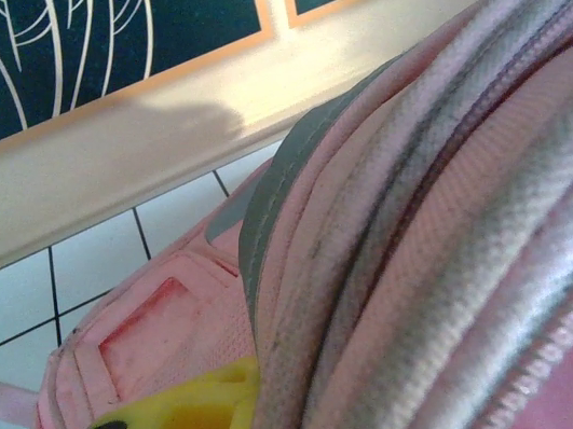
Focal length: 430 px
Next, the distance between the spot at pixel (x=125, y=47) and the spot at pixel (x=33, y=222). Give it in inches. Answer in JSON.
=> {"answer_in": 8.9}
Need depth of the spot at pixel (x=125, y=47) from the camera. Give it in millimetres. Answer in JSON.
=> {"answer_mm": 409}
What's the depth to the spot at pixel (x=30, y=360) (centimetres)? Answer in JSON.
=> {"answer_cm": 37.3}
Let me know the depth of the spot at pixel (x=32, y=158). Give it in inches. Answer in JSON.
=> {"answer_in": 17.1}
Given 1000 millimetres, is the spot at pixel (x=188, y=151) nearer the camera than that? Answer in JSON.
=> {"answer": true}
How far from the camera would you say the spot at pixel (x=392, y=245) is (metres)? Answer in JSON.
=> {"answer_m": 0.067}
